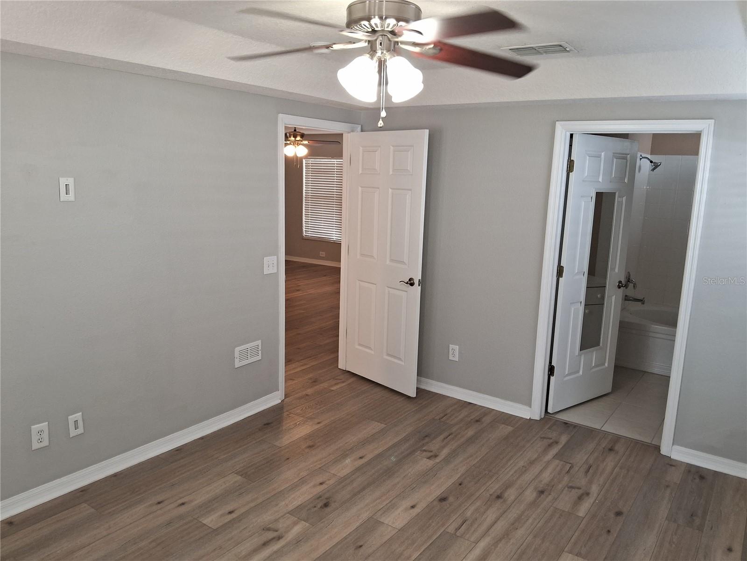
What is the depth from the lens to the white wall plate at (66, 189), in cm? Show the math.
Opposite edges: (66, 177), (67, 201)
Physical size across the view ~ 11.9 cm
Size in the image = sqrt((67 - 66)**2 + (201 - 177)**2) = 24 px
Focal length ~ 560 px
Depth = focal length * physical size / size in the image = 560 * 11.9 / 24 = 277.7 cm
